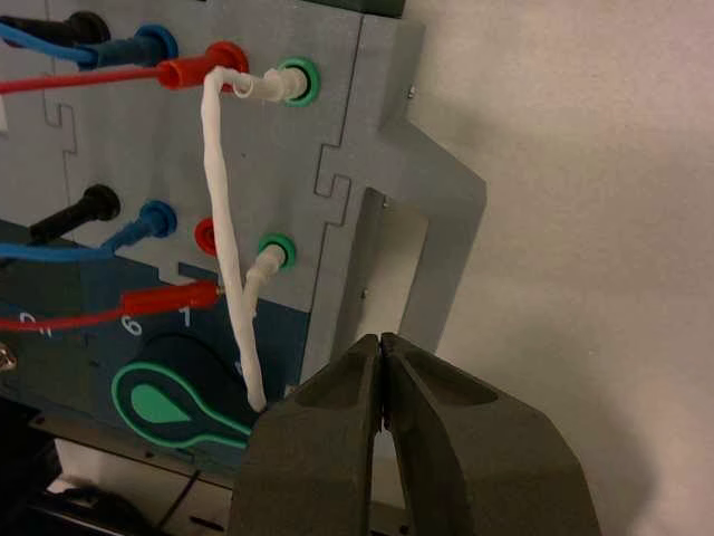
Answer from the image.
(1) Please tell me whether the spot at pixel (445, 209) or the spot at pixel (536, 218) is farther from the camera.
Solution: The spot at pixel (536, 218) is the farther one.
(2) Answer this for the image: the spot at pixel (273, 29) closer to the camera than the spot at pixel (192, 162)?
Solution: yes
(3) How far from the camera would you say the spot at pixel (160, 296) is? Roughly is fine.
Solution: 151 millimeters.
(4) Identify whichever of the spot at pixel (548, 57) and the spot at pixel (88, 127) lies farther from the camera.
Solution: The spot at pixel (548, 57) is further away.
